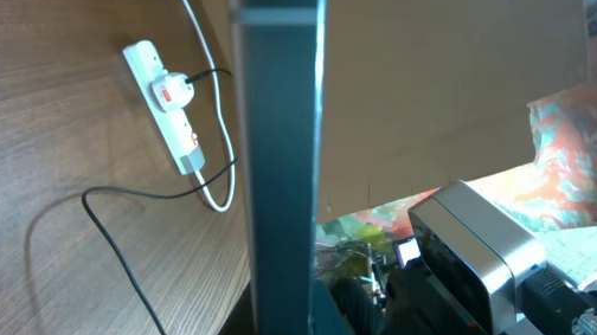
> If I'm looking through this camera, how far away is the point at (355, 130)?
The depth is 96.2 centimeters.
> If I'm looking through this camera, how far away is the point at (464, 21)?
The depth is 84.3 centimeters.
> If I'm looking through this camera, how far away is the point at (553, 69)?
The depth is 86.8 centimeters.
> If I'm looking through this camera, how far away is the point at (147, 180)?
The depth is 50.8 centimeters.
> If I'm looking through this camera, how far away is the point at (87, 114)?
The depth is 43.7 centimeters.
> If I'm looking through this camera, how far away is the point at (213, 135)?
The depth is 74.8 centimeters.
